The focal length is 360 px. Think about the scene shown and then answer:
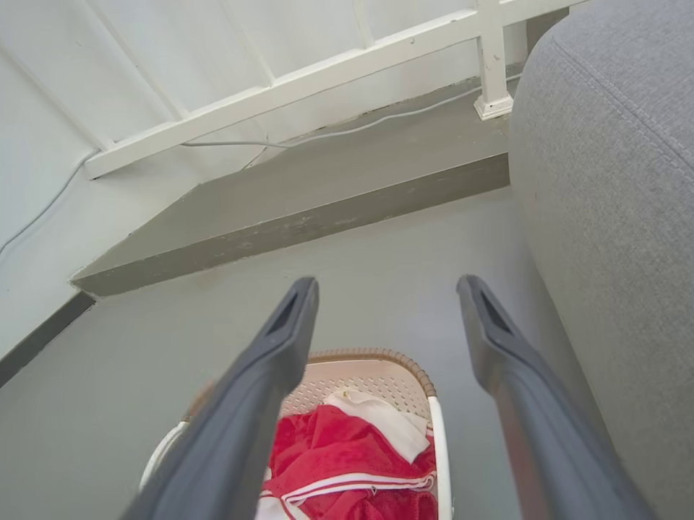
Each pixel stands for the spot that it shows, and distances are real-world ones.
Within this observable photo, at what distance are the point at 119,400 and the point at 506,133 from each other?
81.5cm

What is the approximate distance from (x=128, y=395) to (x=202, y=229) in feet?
1.096

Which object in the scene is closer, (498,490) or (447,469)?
(447,469)

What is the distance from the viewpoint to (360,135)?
77.8 cm

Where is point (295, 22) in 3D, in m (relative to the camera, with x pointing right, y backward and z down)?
(-0.110, -0.755, -0.509)

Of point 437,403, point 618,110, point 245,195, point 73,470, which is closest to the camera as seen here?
point 618,110

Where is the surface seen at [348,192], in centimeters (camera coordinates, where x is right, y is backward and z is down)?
(0.3, -65.1, -12.4)

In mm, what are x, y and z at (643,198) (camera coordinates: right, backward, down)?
(159, -174, -33)

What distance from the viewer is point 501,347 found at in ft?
0.251

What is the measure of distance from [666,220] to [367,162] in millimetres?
572

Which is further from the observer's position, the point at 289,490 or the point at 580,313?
the point at 289,490

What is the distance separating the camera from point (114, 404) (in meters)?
0.635

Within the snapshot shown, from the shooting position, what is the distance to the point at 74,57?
2.235ft

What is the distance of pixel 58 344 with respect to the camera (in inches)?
32.28

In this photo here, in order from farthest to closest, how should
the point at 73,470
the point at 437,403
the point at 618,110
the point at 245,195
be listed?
the point at 245,195 > the point at 73,470 > the point at 437,403 > the point at 618,110

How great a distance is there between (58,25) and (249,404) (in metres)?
0.896

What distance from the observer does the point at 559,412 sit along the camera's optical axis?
60mm

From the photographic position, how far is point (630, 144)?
0.612 feet

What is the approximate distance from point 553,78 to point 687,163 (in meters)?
0.150

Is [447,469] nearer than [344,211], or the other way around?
[447,469]

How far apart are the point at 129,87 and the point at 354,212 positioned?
1.818 ft

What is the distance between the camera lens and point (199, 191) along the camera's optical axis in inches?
35.36

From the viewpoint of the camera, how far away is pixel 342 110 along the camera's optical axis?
874 mm
